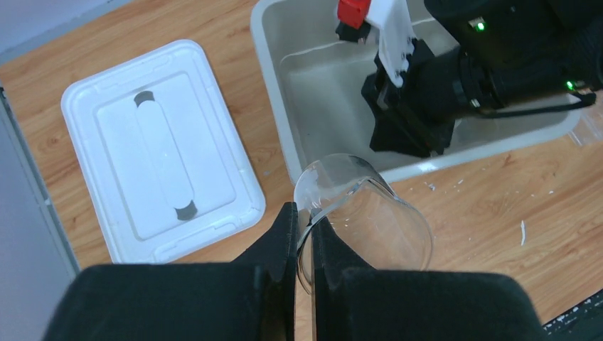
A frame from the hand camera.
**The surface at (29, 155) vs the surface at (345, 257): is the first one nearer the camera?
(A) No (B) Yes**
A

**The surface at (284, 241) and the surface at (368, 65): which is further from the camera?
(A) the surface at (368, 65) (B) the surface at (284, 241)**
A

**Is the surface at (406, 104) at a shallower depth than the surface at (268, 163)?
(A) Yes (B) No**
A

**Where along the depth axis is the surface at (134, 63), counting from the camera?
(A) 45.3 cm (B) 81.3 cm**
A

